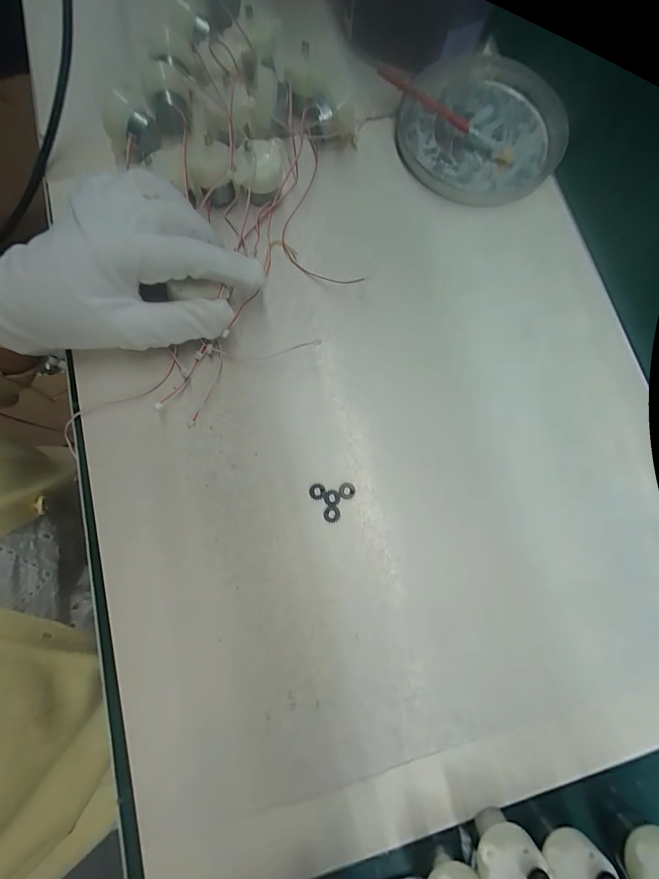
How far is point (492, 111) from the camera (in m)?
0.26
